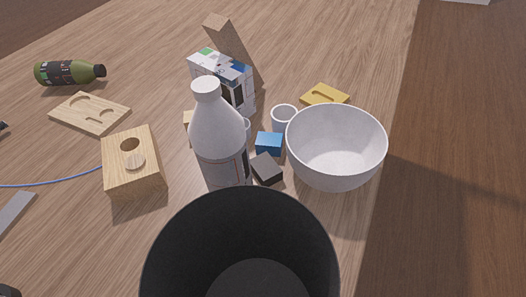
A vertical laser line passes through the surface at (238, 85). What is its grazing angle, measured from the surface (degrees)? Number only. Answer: 0
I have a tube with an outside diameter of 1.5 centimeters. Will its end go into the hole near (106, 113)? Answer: Yes.
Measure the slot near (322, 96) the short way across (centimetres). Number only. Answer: 1.6
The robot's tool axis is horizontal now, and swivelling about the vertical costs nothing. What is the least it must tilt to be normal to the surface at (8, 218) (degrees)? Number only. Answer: 89
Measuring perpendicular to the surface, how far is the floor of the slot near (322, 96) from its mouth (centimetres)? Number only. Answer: 0.6
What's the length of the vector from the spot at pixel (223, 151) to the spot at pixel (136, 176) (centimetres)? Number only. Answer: 17.3
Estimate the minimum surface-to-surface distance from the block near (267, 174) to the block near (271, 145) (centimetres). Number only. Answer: 0.8
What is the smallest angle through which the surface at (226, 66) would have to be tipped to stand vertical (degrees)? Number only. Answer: 90
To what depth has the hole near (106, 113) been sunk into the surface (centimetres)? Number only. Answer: 0.6
